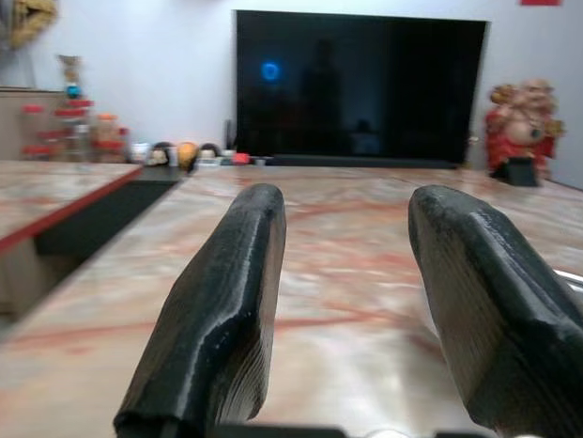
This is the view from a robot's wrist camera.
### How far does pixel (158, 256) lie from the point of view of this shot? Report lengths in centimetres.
41 centimetres

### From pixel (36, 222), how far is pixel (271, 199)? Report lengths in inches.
29 inches

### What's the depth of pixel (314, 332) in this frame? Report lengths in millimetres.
293 millimetres

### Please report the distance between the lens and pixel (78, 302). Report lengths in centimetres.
32 centimetres

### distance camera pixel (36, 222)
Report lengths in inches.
26 inches

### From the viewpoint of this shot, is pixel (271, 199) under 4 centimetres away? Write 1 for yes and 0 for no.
0

